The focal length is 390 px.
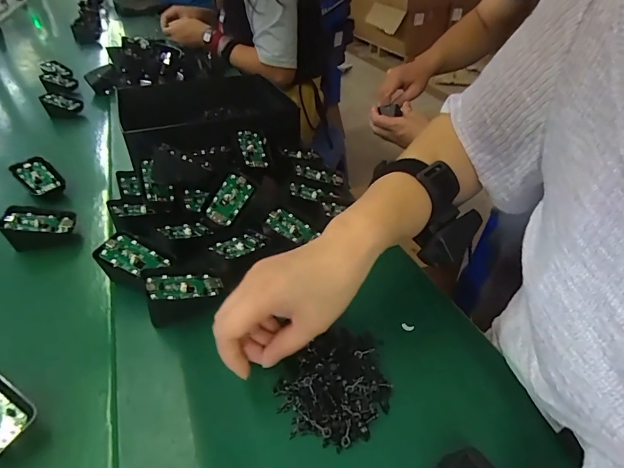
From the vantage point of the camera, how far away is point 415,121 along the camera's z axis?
77.7 cm

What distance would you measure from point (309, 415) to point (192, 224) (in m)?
0.242

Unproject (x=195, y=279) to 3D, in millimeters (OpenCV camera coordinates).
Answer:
(-108, 42, 365)

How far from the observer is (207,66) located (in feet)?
2.630

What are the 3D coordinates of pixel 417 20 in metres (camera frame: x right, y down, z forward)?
(0.665, -1.340, 2.463)

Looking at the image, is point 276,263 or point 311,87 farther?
point 311,87

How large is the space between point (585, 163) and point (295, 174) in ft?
1.140

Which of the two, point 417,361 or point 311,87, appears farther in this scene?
point 311,87

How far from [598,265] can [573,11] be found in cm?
13.8

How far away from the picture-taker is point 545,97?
0.232 meters

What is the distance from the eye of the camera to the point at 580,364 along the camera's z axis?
174mm

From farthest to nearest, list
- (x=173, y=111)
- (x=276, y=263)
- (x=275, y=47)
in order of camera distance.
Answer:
1. (x=275, y=47)
2. (x=173, y=111)
3. (x=276, y=263)

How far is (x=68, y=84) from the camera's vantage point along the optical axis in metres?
0.799

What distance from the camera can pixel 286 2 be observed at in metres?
0.883

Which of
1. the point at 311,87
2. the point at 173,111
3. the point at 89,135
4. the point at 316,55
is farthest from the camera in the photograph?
the point at 316,55

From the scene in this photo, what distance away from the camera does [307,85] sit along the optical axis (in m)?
1.053

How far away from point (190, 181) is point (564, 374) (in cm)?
38.6

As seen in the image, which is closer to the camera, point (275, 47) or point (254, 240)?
point (254, 240)

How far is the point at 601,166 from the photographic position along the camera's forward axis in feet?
0.565

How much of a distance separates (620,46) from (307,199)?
1.072ft

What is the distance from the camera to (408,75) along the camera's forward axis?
81.2cm

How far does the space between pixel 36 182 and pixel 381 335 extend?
47.0cm

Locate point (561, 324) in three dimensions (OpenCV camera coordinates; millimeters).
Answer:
(117, 43, 185)
